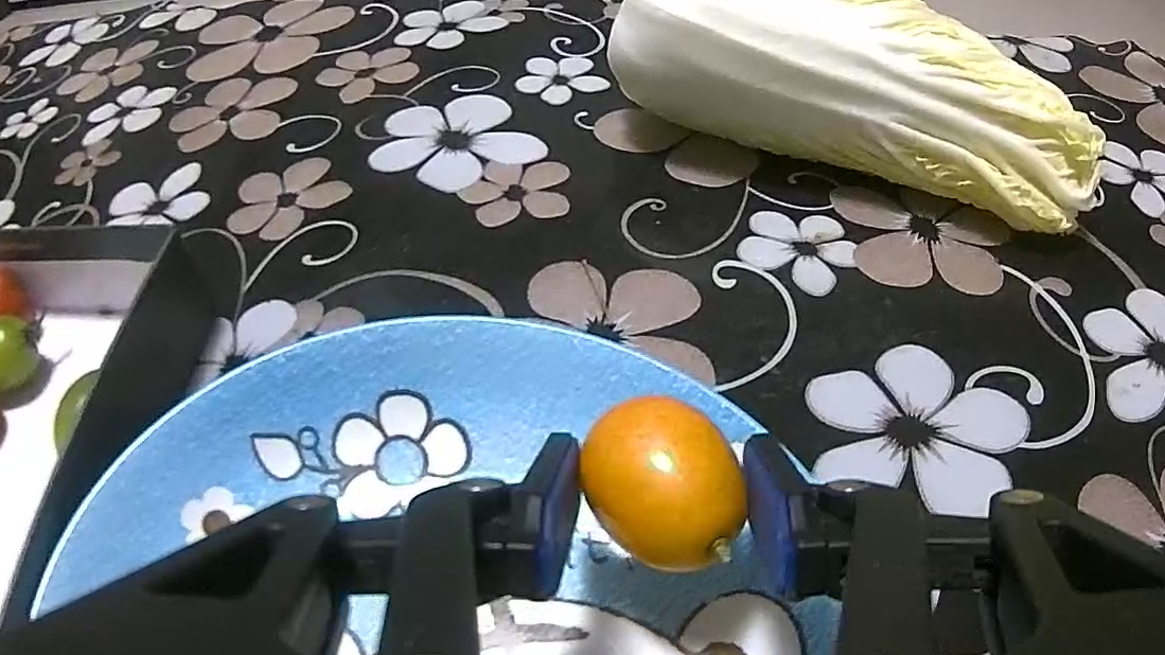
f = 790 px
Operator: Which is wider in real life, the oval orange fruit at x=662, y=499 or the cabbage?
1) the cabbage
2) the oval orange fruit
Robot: 1) the cabbage
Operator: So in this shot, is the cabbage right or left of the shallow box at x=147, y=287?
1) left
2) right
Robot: 2) right
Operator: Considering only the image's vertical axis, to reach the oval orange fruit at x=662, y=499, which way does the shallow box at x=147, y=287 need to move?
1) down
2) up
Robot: 1) down
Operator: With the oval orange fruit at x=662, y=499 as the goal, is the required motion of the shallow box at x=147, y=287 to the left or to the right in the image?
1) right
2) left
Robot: 1) right
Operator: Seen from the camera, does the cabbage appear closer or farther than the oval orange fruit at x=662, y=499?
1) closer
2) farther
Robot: 2) farther
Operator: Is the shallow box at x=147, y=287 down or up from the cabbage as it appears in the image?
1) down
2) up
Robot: 1) down
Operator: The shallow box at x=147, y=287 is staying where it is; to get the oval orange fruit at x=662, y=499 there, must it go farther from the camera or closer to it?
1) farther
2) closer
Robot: 1) farther
